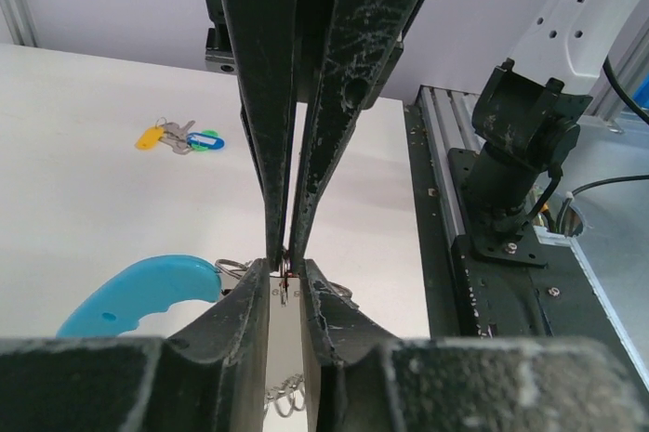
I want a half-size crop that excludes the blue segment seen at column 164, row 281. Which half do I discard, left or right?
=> left
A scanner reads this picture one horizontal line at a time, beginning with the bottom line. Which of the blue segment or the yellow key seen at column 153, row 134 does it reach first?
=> the blue segment
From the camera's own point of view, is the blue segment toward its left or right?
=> left
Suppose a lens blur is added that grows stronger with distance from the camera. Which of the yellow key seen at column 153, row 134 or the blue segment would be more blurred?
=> the yellow key
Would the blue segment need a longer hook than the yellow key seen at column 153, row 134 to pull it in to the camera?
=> no
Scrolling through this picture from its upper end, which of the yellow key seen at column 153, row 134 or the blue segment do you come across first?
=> the yellow key
